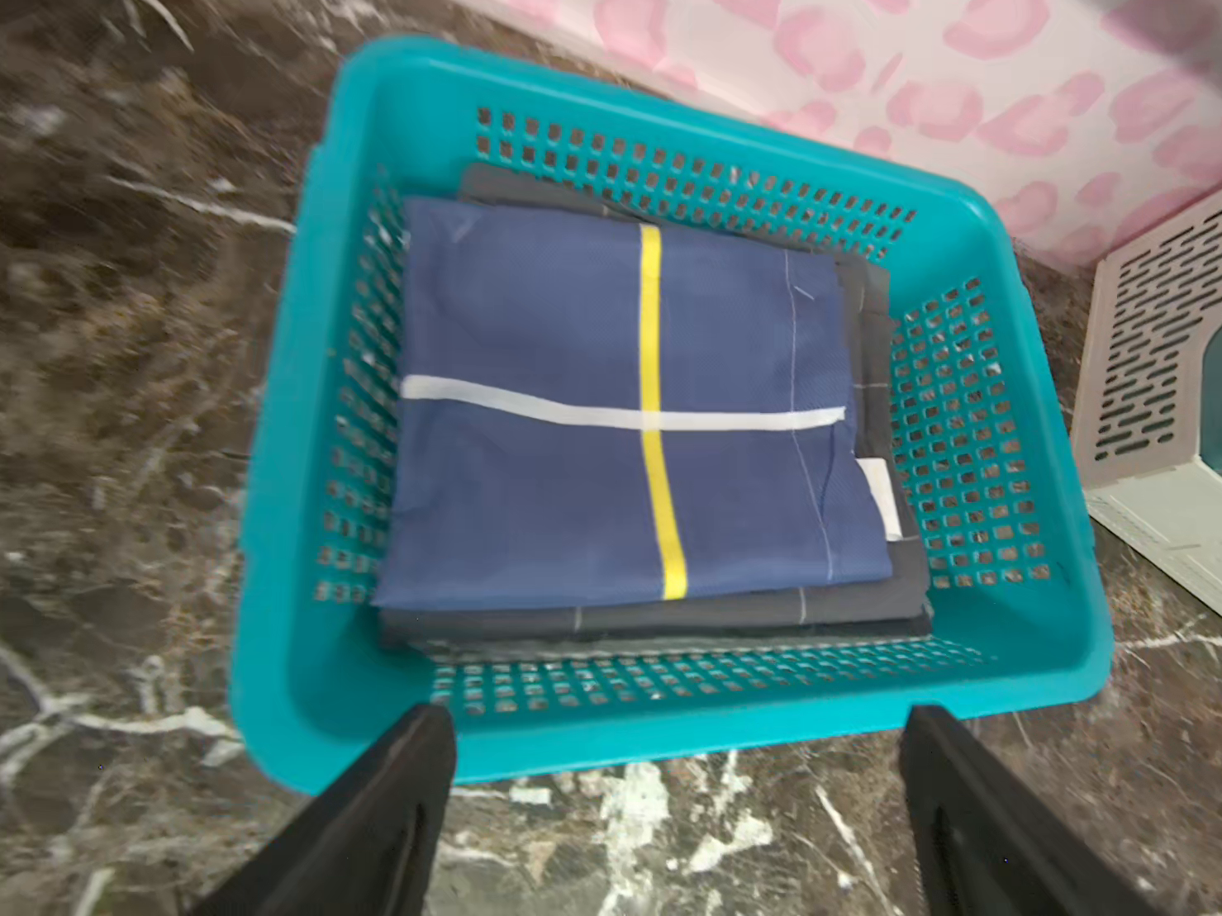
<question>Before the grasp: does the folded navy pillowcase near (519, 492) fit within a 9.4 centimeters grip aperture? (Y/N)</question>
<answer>N</answer>
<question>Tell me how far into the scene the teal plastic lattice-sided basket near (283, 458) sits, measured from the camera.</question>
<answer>approx. 16.7 centimeters</answer>
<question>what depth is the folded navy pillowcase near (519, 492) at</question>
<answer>approx. 20.8 centimeters</answer>
